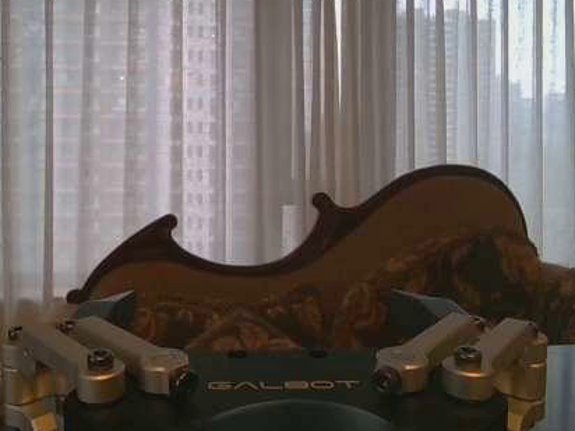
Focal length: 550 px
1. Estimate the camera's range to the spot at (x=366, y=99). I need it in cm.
271cm.
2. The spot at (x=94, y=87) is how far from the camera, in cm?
240cm.
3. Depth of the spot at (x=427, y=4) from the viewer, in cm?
275cm.
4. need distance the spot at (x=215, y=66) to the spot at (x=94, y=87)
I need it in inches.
22in.
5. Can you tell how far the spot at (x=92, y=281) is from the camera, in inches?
73in.
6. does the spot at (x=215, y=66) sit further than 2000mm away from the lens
Yes.
